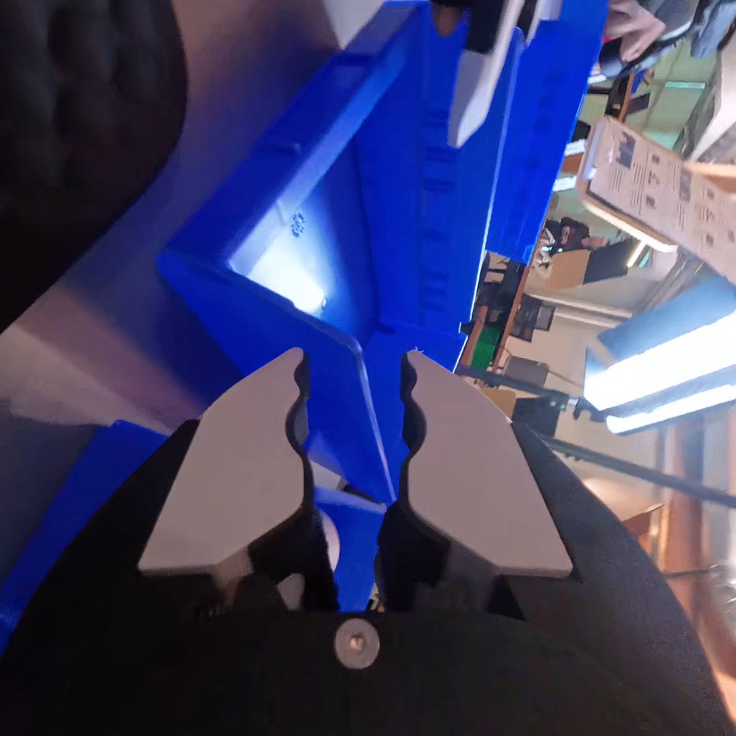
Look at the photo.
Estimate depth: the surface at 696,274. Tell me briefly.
The depth is 4378 mm.
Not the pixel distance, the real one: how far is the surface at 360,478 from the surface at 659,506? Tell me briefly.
Somewhere around 5218 mm.
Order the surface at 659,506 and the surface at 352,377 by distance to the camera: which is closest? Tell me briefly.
The surface at 352,377, I think.
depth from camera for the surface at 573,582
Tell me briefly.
I'd estimate 62 mm.
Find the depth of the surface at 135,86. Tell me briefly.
That's 118 mm.
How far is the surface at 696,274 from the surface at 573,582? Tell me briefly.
My estimate is 5673 mm.
